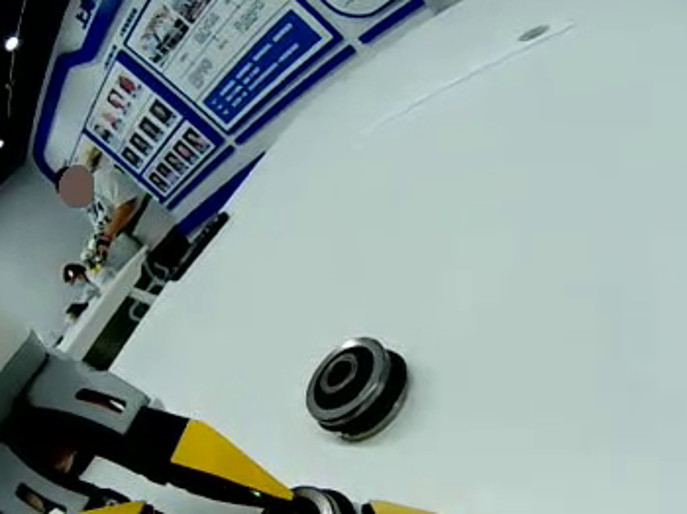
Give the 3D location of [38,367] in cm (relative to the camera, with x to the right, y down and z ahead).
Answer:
(-13.5, 4.7, 14.4)

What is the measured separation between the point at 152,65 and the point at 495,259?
299.5 cm

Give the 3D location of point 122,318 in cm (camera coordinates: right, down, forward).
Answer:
(-115.6, 31.0, 194.7)

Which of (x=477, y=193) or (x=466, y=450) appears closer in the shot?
(x=466, y=450)

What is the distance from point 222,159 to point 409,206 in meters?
2.977

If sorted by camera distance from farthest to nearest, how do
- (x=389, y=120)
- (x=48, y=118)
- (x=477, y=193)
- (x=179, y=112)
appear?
(x=48, y=118), (x=179, y=112), (x=389, y=120), (x=477, y=193)

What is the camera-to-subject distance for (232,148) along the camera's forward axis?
2.892 m

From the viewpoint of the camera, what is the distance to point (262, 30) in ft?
6.975

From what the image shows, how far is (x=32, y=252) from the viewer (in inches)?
140.50

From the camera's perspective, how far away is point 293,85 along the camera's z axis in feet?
7.786

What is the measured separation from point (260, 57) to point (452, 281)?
246.3cm

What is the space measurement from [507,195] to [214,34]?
2.536 meters

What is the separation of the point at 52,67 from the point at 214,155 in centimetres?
172.8

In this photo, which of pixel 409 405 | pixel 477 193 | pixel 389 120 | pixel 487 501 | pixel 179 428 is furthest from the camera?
pixel 389 120

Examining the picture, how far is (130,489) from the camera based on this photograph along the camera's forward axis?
0.244 meters

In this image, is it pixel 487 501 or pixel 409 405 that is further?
pixel 409 405

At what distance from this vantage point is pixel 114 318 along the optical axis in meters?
1.917

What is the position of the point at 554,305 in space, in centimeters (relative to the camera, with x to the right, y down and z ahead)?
(8.1, 1.5, 14.3)

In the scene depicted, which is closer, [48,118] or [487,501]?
[487,501]

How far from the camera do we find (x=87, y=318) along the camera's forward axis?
5.966ft

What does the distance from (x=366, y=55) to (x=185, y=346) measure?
2.125 metres

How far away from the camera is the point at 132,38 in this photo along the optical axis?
2317mm

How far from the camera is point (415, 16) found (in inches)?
73.40
